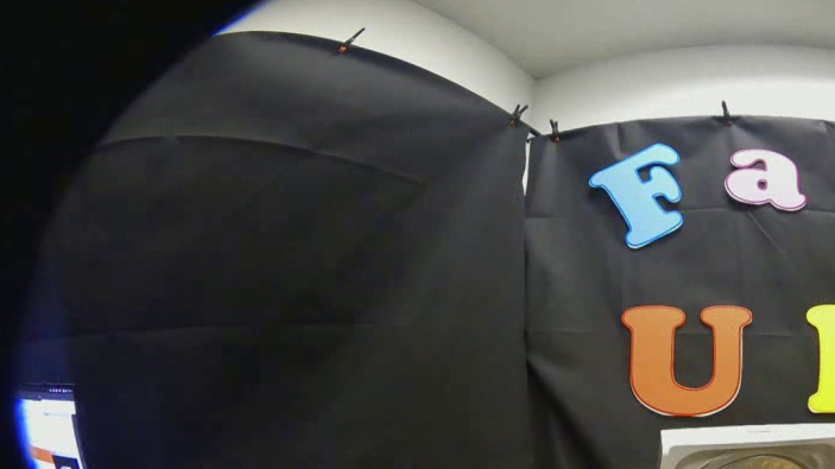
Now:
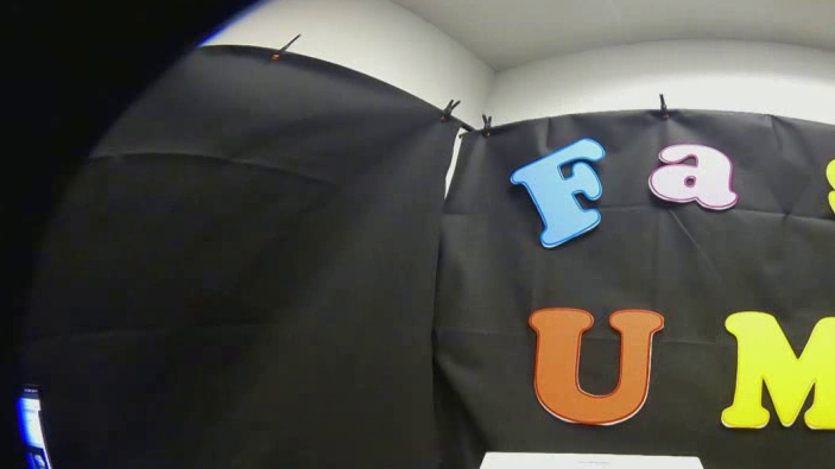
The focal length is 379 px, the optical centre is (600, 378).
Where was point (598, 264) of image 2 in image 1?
[683, 263]
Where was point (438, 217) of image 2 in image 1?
[521, 220]
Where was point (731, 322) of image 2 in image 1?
[811, 315]
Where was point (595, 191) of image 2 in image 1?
[675, 194]
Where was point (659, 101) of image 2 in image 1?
[721, 108]
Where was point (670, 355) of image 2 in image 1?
[759, 347]
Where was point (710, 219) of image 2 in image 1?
[784, 219]
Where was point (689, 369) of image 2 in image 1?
[777, 360]
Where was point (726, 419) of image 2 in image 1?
[812, 405]
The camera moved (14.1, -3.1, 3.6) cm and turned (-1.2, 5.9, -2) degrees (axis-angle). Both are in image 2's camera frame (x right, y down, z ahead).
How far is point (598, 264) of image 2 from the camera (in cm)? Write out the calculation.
Match in image 1: (683, 263)
Lens distortion: too large to triangulate
Depth ≈ 90.4 cm
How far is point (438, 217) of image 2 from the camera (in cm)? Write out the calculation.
Match in image 1: (521, 220)
Lens distortion: too large to triangulate
Depth ≈ 89.4 cm
